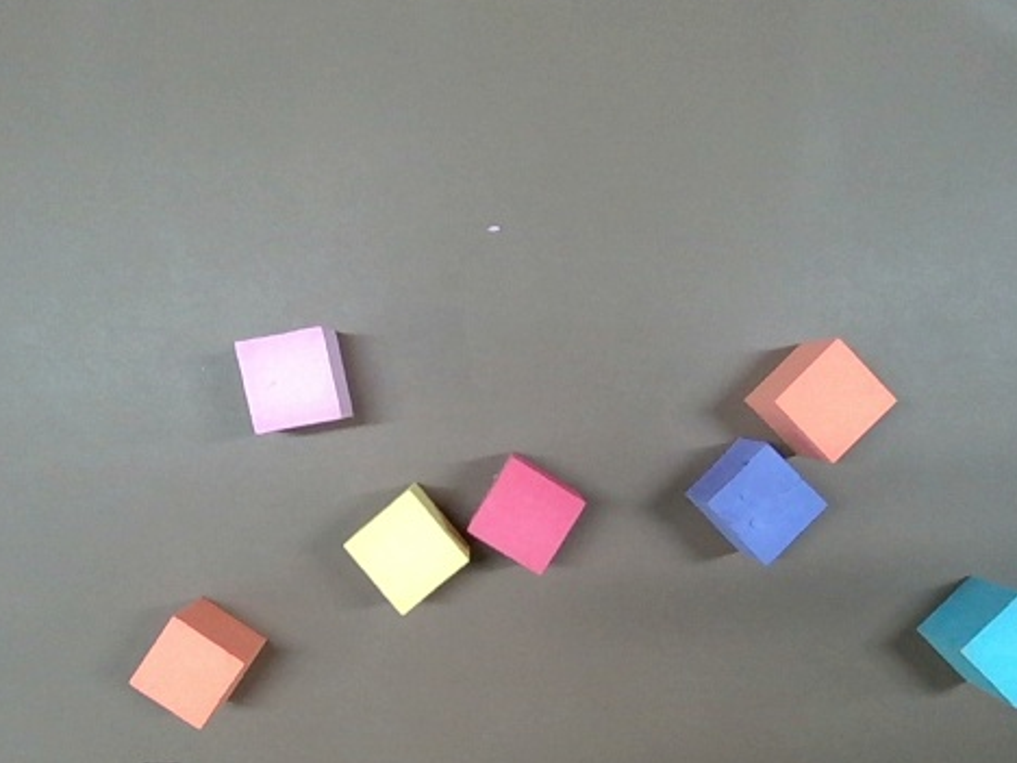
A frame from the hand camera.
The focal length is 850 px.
Which way along the image's horizontal axis does the light blue block at [987, 629] need to go to meet the orange block at [196, 664]? Reply with left or right.
Left.
Keeping the light blue block at [987, 629] where it is, which way must the small purple cube at [755, 498] be moved to reach it, right or left?
Right.
Does the purple block at [292, 370] measure more than 1.1 inches in width? (yes/no)
Yes.
Compared with the small purple cube at [755, 498], which side is the purple block at [292, 370] on in the image, left or right?
Left.
